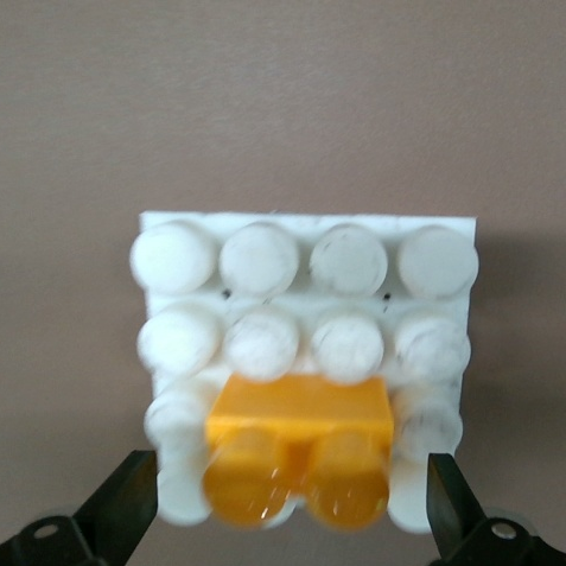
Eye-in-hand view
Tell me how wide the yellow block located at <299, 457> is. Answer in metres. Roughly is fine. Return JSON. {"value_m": 0.06}
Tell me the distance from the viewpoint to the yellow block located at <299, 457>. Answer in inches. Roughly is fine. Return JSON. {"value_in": 6}
